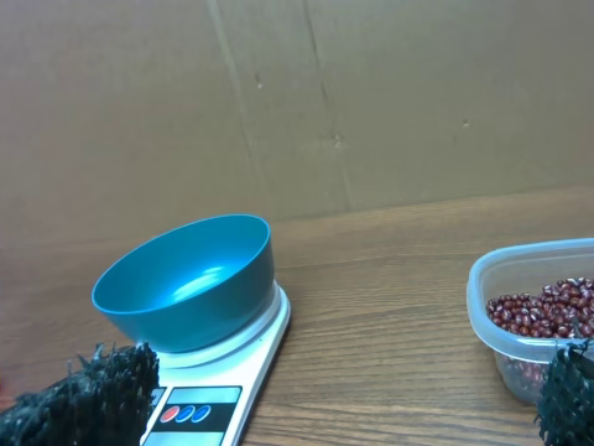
> The blue bowl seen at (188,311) closer than 5 inches to the fingertips? True or false?
False.
> how much sideways and how much vertical for the gripper to target the white scale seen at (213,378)
A rough figure will do.
5 inches left; 8 inches down.
> What forward advance puts the fingertips level with the white scale? A rough figure will do.
7 inches.
